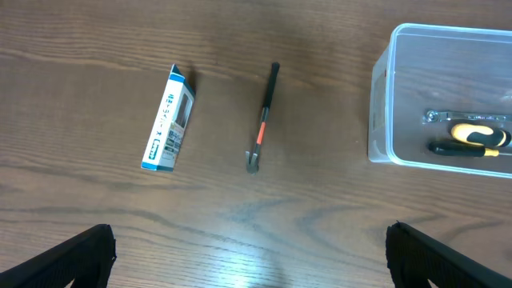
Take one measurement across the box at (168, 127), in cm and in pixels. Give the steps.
Actual span ≈ 12.9 cm
Endpoints: (156, 169), (184, 78)
Apparent span = √((184 − 156)² + (169 − 78)²) = 95 px
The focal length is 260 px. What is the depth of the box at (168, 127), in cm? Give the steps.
Depth = focal length × actual span / apparent span = 260 × 12.9 / 95 = 35.3 cm
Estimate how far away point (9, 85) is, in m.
0.45
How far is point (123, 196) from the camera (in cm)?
40.9
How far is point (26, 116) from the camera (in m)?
0.44
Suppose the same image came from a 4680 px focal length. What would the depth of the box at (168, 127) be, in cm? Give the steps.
Depth = focal length × actual span / apparent span = 4680 × 12.9 / 95 = 635.5 cm
